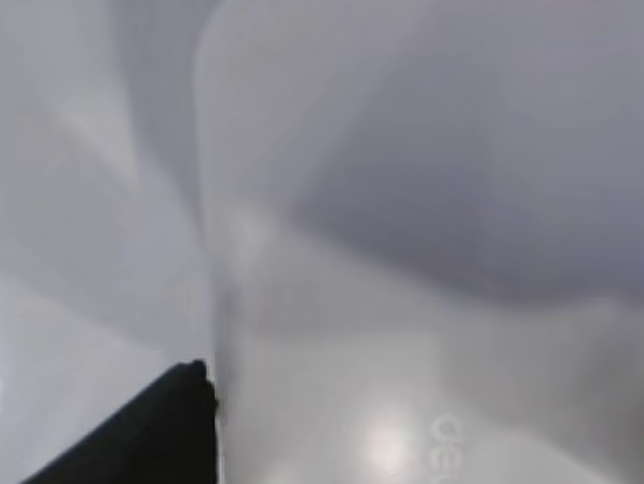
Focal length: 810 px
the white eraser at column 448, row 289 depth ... 100 mm
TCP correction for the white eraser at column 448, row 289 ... 2 mm to the right and 26 mm up
